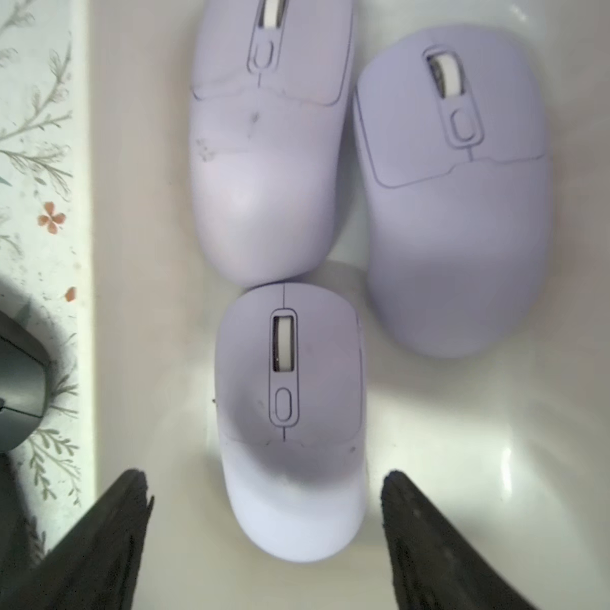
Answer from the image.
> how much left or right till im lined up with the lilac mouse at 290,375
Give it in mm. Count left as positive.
-8
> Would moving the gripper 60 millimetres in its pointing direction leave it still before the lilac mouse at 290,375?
No
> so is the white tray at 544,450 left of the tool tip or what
No
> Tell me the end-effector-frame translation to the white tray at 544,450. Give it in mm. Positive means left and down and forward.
[-116, 28, 39]
